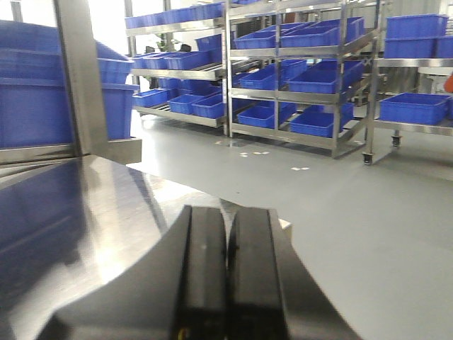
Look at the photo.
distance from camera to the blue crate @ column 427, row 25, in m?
2.465 metres
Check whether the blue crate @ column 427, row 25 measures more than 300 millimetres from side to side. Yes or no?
no
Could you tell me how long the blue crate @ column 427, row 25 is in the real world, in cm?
41.6 centimetres
